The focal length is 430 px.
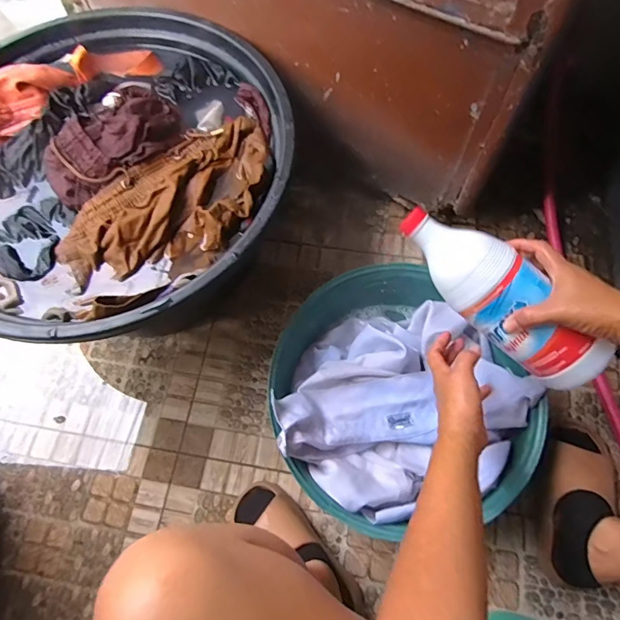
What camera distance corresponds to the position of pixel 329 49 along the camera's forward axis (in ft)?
1.994

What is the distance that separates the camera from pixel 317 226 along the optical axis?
0.832 m

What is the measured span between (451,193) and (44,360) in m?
0.749

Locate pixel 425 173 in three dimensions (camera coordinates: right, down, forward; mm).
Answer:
(189, -223, 702)

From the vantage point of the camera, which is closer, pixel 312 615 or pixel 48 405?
pixel 312 615

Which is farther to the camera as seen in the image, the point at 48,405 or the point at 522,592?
the point at 48,405

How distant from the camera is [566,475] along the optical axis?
0.602 metres

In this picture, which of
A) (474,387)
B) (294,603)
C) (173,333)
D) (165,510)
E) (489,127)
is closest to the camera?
(294,603)

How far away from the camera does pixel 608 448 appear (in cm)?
64.4

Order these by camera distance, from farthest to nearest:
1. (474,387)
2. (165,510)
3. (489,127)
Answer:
(165,510) → (489,127) → (474,387)

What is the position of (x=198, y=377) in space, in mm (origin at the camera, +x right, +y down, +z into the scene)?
(-190, 115, 732)

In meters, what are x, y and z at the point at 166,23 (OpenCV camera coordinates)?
(-0.237, -0.474, 0.707)

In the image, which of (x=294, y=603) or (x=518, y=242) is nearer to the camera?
(x=294, y=603)

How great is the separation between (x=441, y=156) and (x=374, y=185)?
16.8 centimetres

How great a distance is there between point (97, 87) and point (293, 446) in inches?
24.98

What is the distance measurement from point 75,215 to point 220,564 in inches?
20.45

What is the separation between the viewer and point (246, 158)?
63.0cm

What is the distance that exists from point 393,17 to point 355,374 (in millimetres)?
467

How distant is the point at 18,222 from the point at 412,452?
0.643 metres

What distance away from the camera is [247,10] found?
2.078ft

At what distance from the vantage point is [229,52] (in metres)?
0.683

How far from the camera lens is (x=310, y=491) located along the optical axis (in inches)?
21.62

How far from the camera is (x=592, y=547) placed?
523mm
